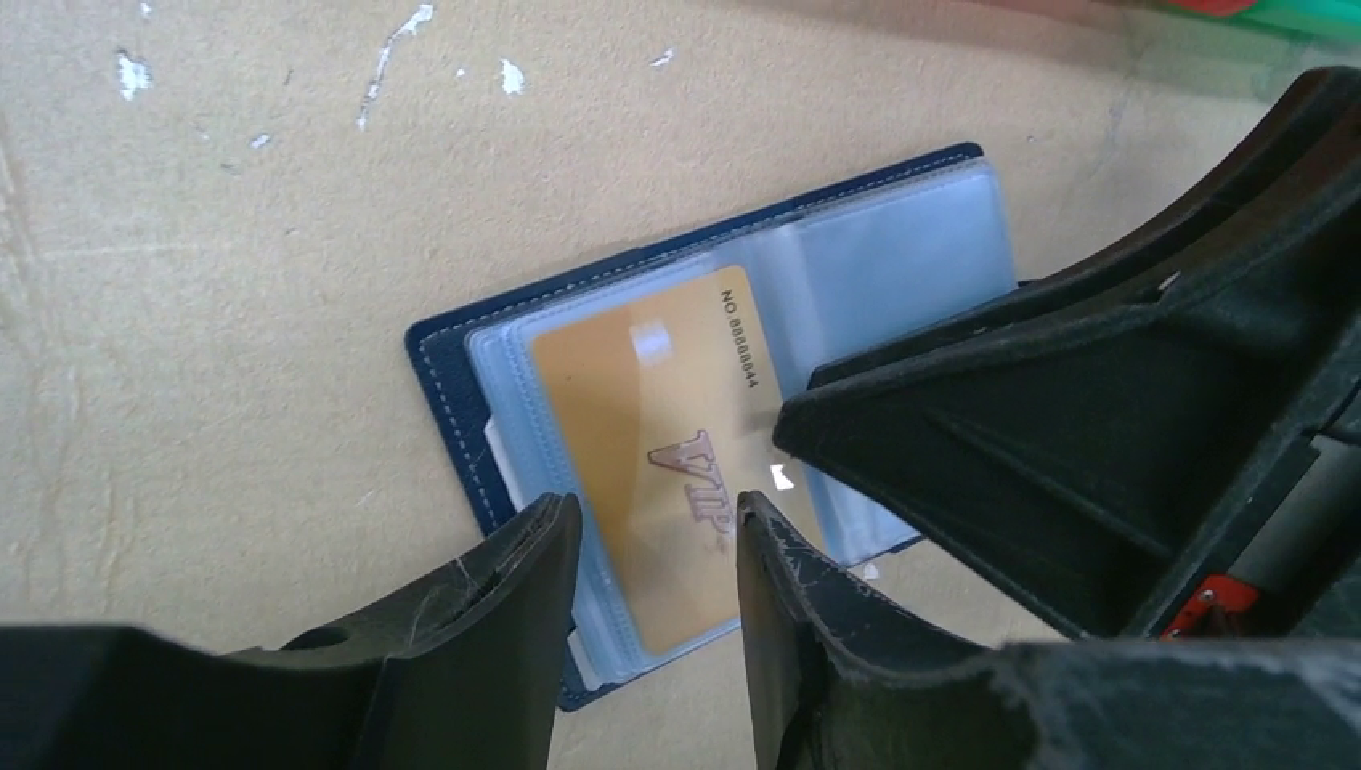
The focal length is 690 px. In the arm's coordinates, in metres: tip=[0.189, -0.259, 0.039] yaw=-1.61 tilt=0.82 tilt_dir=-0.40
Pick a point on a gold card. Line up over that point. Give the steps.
Gold card: pixel (654, 369)
Going straight down, the gripper lands at: (632, 491)
Gap right in the picture ≈ 0.005 m
Gap up in the picture ≈ 0.029 m
Picture right, in the arm's axes = (cos(yaw), sin(yaw)) = (cos(-1.61), sin(-1.61)) = (-0.039, -0.999)
Picture up, in the arm's axes = (-sin(yaw), cos(yaw)) = (0.999, -0.039)
Move = gap right × picture right + gap up × picture up = 0.005 × (-0.039, -0.999) + 0.029 × (0.999, -0.039) = (0.029, -0.006) m
Target = tip + move = (0.189, -0.259) + (0.029, -0.006) = (0.218, -0.265) m
Length of the move = √(0.029² + (-0.006)²) = 0.030 m
Lined up before the move (within 0.02 m)? 0.030 ≥ 0.02, so no
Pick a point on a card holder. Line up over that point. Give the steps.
Card holder: pixel (872, 255)
Going straight down, the gripper lands at: (632, 491)
Gap right in the picture ≈ 0.061 m
Gap up in the picture ≈ 0.057 m
Picture right, in the arm's axes = (cos(yaw), sin(yaw)) = (cos(-1.61), sin(-1.61)) = (-0.039, -0.999)
Picture up, in the arm's axes = (-sin(yaw), cos(yaw)) = (0.999, -0.039)
Move = gap right × picture right + gap up × picture up = 0.061 × (-0.039, -0.999) + 0.057 × (0.999, -0.039) = (0.055, -0.063) m
Target = tip + move = (0.189, -0.259) + (0.055, -0.063) = (0.244, -0.322) m
Length of the move = √(0.055² + (-0.063)²) = 0.084 m
Lined up before the move (within 0.02 m)? 0.084 ≥ 0.02, so no
